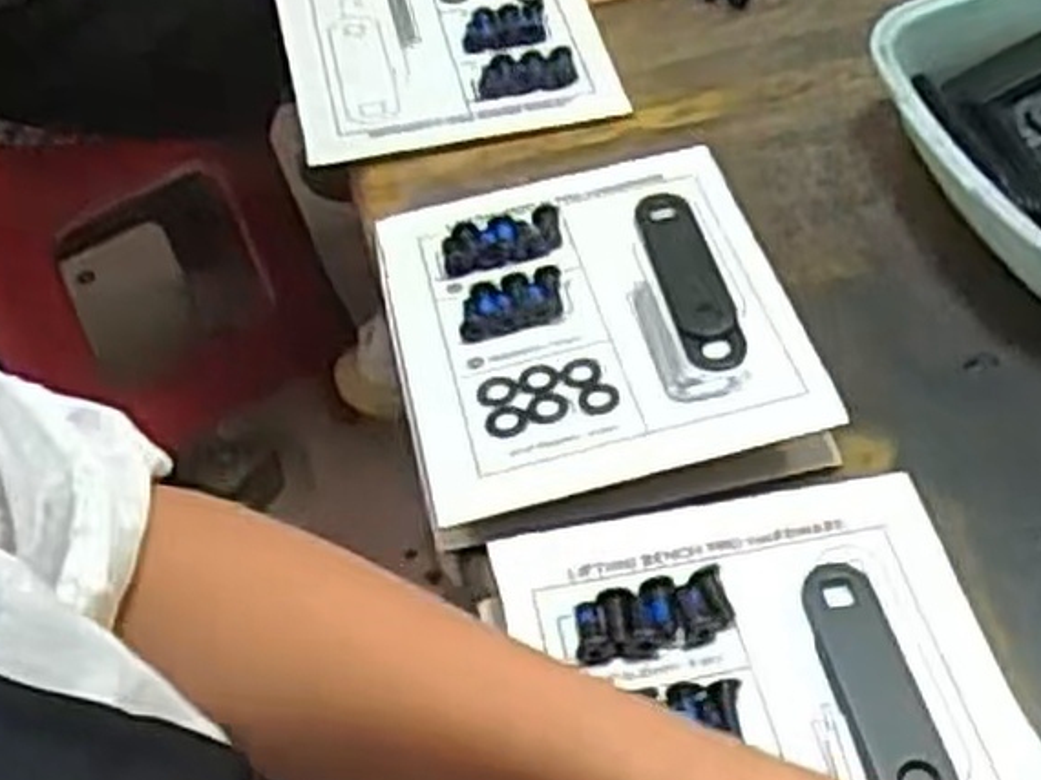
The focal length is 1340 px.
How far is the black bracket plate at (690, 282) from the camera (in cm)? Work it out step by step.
Opposite edges: (656, 194), (728, 371)
Real size ~ 9.5 cm
Size in the image = sqrt((728 - 656)**2 + (371 - 194)**2) = 191 px
Depth = focal length * real size / size in the image = 1340 * 9.5 / 191 = 66.6 cm
